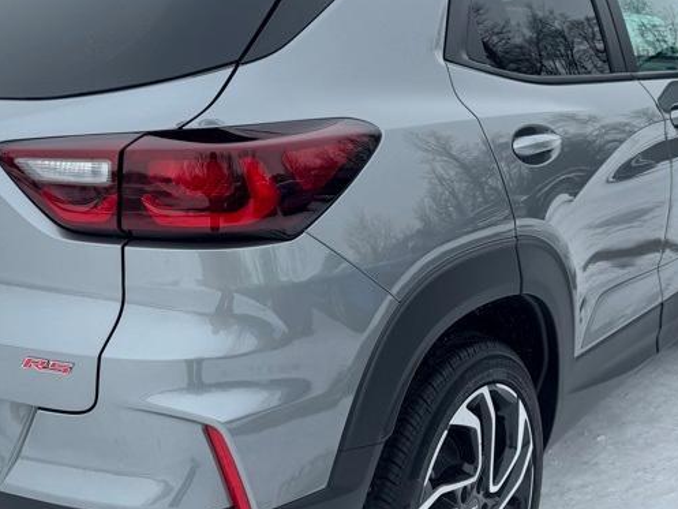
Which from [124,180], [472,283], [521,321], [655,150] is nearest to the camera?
[124,180]

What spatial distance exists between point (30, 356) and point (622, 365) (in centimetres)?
197

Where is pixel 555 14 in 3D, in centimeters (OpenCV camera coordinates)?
(59, -66, 288)

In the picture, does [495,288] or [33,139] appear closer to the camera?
[33,139]

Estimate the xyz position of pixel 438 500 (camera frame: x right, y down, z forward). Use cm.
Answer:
(22, 54, 233)

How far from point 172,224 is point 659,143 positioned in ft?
6.20

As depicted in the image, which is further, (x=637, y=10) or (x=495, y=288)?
(x=637, y=10)

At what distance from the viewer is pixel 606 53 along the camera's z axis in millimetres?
3049

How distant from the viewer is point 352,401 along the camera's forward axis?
198 cm

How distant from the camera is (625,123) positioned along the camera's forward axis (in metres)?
2.96

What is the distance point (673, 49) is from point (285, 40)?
201 cm

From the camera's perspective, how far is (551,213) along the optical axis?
256 centimetres

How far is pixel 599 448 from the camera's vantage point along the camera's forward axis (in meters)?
3.64

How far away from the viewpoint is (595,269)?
2.85 metres

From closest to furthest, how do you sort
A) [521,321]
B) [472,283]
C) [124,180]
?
[124,180], [472,283], [521,321]

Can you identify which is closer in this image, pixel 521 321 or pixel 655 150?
pixel 521 321

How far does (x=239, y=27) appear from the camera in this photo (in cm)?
195

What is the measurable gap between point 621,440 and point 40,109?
8.41 ft

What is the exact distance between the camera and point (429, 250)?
2.10m

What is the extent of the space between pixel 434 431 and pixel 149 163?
86 cm

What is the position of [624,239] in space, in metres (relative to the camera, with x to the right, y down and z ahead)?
(0.80, -0.04, 2.99)

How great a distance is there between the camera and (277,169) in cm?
183

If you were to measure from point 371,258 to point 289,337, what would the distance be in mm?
238
